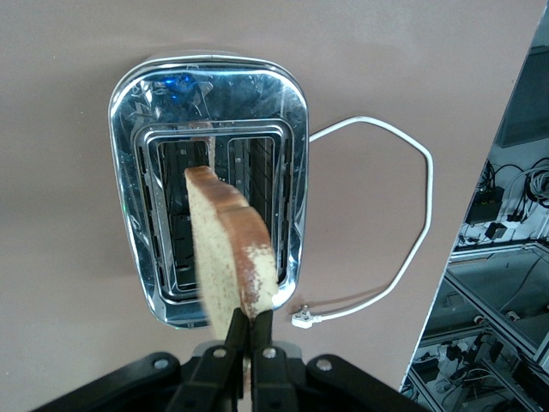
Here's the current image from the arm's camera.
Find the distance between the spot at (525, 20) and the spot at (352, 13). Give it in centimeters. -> roughly 27.2 centimeters
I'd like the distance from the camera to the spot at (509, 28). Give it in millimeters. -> That's 472 millimeters.
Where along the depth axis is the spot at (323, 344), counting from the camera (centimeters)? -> Roughly 67.1 centimeters.
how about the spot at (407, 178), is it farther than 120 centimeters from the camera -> No.
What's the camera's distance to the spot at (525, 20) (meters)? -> Close to 0.471 meters.
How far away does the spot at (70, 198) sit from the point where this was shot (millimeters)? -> Its depth is about 409 millimeters.
